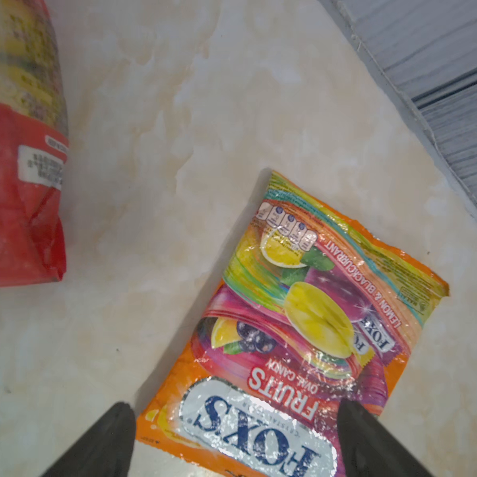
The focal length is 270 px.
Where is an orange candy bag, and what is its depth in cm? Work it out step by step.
Position in the image: (318, 312)
Edges: (207, 306), (385, 404)
Span in pixels = √((385 - 207)² + (404 - 306)²) = 203 px
Actual span ≈ 12.5 cm
Distance = focal length × actual span / span in pixels = 270 × 12.5 / 203 = 16.6 cm
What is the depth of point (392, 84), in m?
0.234
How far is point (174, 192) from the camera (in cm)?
16.0
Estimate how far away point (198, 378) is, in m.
0.150
